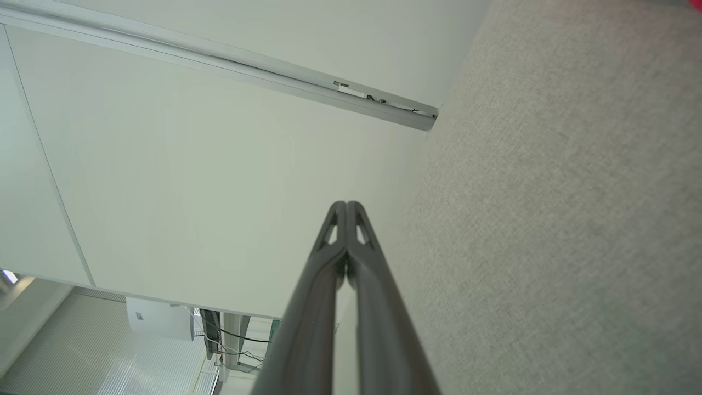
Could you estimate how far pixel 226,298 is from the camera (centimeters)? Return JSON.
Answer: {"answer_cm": 111.1}
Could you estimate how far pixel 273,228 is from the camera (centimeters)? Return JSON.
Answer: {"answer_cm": 88.1}
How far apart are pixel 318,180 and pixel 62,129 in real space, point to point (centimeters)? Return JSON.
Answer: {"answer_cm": 72.0}
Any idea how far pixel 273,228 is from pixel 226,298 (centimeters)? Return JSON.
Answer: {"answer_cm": 47.8}
